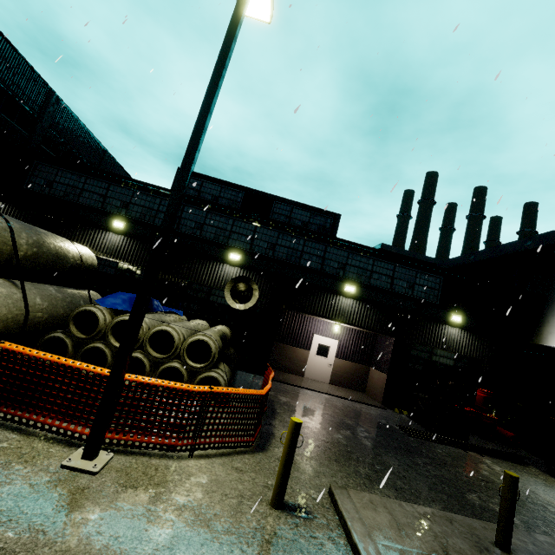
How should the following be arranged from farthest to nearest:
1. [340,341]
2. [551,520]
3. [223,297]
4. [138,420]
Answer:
[340,341] > [223,297] > [551,520] > [138,420]

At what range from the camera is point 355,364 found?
16.0 m

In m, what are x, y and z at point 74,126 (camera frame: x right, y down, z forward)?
(-17.75, -13.21, 24.22)

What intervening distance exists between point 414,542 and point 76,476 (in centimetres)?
507

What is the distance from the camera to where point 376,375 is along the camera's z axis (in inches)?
596

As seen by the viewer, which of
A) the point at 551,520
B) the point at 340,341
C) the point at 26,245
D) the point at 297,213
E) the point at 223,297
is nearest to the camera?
the point at 551,520

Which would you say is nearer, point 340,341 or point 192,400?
point 192,400

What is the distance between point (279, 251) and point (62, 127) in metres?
22.8

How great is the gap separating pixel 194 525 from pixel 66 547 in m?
1.40

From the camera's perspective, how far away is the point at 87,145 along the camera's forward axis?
86.3 feet

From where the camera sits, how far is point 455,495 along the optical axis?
645 cm

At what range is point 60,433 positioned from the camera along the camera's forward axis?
179 inches

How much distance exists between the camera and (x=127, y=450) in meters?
4.82

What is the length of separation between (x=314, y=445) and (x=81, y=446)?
16.8ft

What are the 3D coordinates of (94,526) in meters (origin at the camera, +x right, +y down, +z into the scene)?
(-2.13, 2.90, 3.23)

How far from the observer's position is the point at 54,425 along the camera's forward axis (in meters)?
4.56

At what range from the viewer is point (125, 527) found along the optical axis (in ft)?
10.9

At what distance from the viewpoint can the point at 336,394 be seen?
534 inches

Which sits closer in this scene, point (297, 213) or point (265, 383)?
point (265, 383)

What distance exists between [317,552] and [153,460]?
2.92 m

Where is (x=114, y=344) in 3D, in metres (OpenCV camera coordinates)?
(-4.59, 1.89, 7.79)

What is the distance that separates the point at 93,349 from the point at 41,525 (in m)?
5.85
